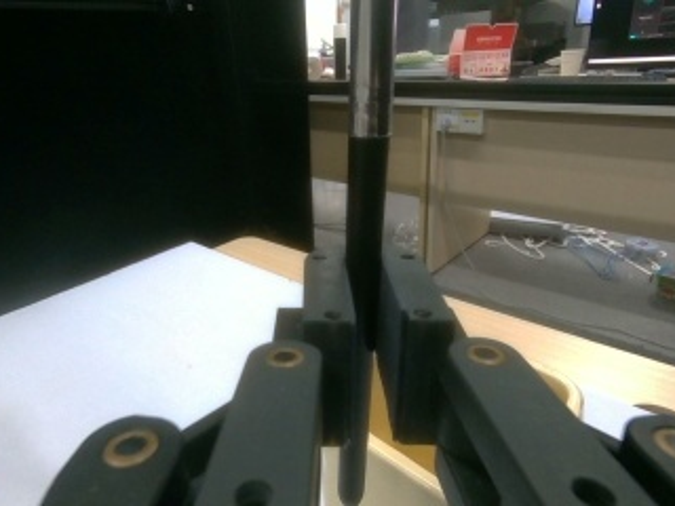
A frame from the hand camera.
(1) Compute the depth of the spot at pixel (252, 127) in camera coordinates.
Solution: ~1.29 m
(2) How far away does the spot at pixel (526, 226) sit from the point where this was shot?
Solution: ~2.05 m
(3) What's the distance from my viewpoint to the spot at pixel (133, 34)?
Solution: ~0.99 m
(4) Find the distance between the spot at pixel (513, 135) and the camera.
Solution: ~1.41 m
